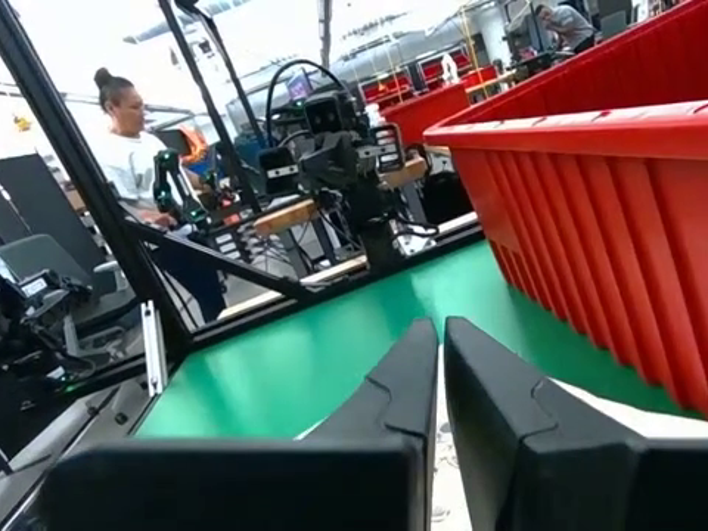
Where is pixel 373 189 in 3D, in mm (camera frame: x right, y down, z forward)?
(31, -113, 715)

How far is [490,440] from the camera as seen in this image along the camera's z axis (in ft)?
0.234

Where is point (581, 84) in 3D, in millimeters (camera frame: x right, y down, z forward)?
(275, -218, 557)

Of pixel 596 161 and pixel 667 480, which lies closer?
pixel 667 480

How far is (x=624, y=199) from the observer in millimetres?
255

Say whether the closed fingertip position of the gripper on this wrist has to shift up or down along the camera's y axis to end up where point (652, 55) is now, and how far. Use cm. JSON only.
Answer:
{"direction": "up", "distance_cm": 27.3}

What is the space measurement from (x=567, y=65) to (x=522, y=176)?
273 millimetres

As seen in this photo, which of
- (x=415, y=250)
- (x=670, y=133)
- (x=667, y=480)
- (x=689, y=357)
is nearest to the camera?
(x=667, y=480)

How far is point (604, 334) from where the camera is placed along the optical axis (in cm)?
37.4

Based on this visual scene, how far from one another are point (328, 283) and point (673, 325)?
568 millimetres

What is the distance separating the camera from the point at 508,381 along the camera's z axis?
7.2 centimetres

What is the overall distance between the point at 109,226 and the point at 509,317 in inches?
23.99

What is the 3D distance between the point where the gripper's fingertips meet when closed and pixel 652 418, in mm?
260

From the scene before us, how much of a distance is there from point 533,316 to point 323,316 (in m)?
0.334

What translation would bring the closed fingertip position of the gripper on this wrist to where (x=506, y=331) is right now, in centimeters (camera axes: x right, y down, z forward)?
(13.5, 4.7, 36.4)

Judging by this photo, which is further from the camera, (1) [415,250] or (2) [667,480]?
(1) [415,250]

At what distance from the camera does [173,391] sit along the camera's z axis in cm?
67.7

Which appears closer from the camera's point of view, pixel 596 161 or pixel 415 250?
pixel 596 161

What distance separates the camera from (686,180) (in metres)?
0.198

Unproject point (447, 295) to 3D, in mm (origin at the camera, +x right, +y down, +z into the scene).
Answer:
(122, 39, 614)

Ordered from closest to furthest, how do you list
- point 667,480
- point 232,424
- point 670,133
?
1. point 667,480
2. point 670,133
3. point 232,424

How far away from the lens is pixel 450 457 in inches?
13.25

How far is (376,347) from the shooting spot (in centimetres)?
55.6

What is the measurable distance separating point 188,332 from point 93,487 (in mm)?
813

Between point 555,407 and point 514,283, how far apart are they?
0.505 meters

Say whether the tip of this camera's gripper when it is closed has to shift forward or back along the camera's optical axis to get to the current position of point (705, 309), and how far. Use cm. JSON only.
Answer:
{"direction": "forward", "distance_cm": 11.7}

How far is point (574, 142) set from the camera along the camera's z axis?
0.832ft
